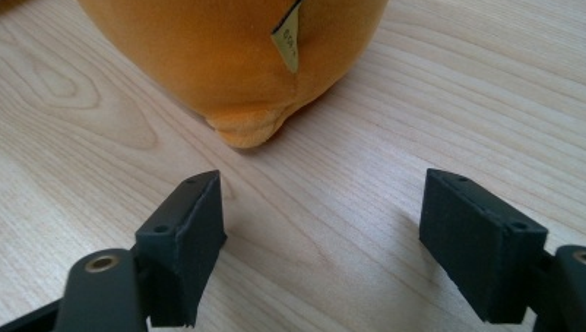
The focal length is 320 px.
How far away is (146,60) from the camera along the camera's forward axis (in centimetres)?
9.1

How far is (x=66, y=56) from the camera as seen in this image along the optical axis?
152mm

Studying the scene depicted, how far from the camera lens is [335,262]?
10.1 centimetres

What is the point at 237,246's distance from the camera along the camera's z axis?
104 millimetres

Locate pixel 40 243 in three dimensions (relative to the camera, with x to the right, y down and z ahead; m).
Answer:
(-0.084, 0.026, 0.105)

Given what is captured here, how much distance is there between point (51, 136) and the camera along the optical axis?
0.420 feet

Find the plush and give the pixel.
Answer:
(227, 50)

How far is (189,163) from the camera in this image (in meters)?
0.12

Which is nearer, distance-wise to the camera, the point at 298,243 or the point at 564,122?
the point at 298,243

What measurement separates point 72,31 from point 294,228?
0.15 m

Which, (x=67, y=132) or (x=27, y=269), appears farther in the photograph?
(x=67, y=132)

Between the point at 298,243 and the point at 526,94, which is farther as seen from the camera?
the point at 526,94

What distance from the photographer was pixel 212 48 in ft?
0.27

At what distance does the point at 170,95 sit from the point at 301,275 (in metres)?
0.09

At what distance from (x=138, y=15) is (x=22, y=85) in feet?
0.35

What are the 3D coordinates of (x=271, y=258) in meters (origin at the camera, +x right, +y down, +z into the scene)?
(-0.007, 0.030, 0.102)

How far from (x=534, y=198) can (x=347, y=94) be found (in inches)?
3.16

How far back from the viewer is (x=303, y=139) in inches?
4.97
